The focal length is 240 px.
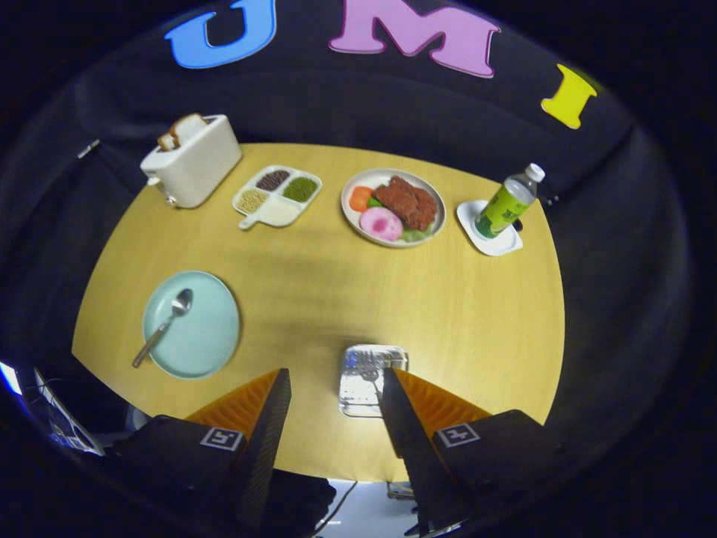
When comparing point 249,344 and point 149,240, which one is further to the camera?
point 149,240

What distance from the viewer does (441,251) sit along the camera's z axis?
430mm

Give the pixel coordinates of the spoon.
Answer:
(163, 327)

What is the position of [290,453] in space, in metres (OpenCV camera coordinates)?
(-0.094, 0.316, 0.252)

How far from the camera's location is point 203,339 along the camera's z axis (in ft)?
1.079

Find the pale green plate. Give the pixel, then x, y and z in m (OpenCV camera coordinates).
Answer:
[205,336], at (-0.251, 0.127, 0.332)

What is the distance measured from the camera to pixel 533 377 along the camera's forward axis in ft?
1.088

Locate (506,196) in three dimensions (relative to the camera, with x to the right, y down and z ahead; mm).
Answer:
(244, -136, 331)

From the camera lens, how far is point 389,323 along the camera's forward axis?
1.198 feet

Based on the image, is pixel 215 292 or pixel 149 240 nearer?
pixel 215 292

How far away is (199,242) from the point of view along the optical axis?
415 mm

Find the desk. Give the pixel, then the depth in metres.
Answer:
(331, 299), 0.378 metres

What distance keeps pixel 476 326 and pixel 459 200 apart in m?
0.308

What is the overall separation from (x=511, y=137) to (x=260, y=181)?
615 mm

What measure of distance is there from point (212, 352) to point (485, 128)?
76.6cm

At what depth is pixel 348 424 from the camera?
288mm

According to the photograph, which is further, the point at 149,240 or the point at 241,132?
the point at 241,132

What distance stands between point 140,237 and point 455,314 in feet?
2.343

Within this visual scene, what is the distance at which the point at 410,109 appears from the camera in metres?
0.427

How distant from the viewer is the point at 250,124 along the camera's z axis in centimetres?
49.8

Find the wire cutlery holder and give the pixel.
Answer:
(369, 377)
